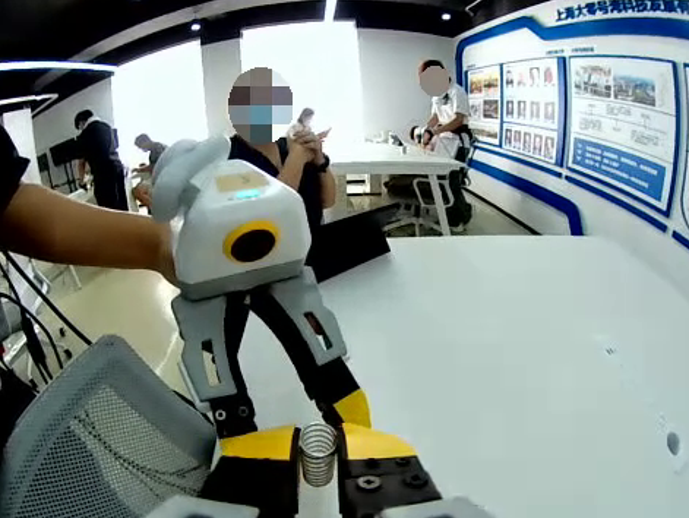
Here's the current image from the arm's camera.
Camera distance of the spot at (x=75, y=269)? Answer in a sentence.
The camera sees the spot at (x=75, y=269) at a depth of 8 feet.

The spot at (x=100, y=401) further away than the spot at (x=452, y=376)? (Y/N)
N

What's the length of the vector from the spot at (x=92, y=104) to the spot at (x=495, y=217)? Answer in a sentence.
The Euclidean distance from the spot at (x=92, y=104) to the spot at (x=495, y=217) measures 21 feet.

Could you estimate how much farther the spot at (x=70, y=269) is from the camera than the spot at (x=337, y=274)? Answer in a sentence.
The difference in camera distance, the spot at (x=70, y=269) minus the spot at (x=337, y=274), is 6 feet.

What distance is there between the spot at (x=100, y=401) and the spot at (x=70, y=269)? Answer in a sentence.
The spot at (x=100, y=401) and the spot at (x=70, y=269) sit about 11 feet from each other.

